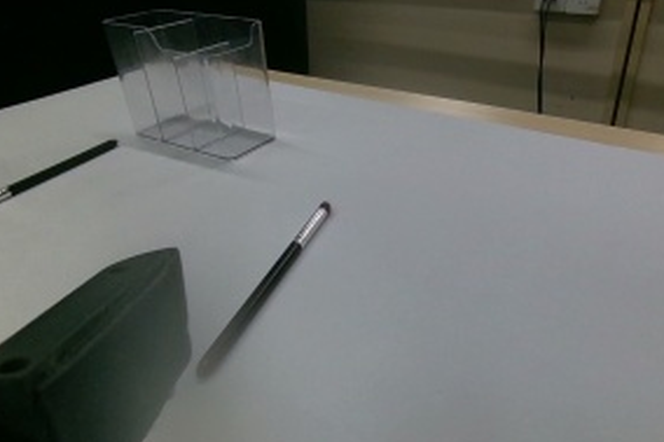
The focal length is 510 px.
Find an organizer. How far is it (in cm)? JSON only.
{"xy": [190, 59], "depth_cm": 37.9}
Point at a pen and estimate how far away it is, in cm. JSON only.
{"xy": [237, 323], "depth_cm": 24.8}
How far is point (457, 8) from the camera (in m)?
1.512
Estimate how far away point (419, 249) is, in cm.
30.5
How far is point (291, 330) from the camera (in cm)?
24.9
